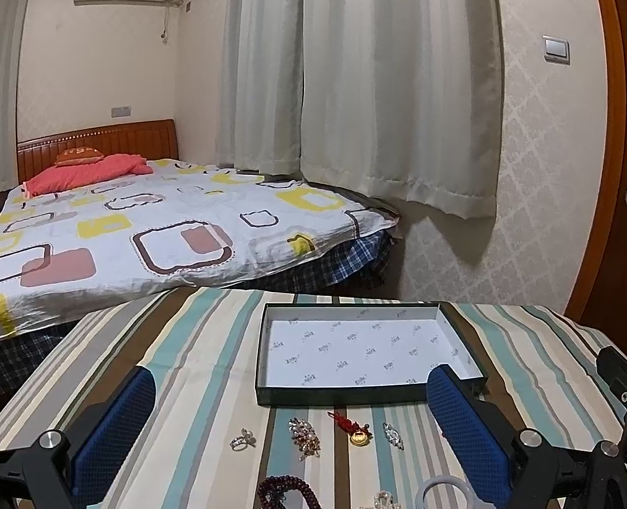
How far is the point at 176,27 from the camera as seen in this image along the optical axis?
84.09 inches

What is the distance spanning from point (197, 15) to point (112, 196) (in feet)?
5.56

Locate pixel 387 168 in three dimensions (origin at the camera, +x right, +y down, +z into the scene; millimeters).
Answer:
(257, -299, 1097)

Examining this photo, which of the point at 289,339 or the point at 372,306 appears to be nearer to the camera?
the point at 289,339

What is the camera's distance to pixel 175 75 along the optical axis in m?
2.30

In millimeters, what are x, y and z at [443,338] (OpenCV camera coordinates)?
(242, 151, 559)

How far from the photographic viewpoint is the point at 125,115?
2.17 m

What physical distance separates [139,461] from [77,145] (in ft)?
8.17

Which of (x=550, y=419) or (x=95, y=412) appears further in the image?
(x=550, y=419)

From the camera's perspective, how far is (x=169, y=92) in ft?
7.79

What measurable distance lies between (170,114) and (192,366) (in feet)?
8.63

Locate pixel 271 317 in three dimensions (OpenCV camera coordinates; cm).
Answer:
(-7.6, 11.3, 58.0)

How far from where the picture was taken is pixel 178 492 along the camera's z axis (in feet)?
0.90

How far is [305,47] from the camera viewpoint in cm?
116.9

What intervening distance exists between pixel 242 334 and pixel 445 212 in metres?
0.77

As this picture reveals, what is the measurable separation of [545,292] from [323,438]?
2.983 feet

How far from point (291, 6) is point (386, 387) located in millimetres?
1490

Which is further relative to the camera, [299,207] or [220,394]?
[299,207]

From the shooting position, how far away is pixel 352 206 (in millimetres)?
1189

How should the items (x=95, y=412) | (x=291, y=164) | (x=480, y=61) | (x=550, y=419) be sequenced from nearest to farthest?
(x=95, y=412) < (x=550, y=419) < (x=480, y=61) < (x=291, y=164)

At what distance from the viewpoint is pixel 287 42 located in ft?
4.03

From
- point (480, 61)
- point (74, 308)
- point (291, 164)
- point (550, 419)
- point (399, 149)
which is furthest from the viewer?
point (291, 164)

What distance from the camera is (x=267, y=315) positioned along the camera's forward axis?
0.58 m
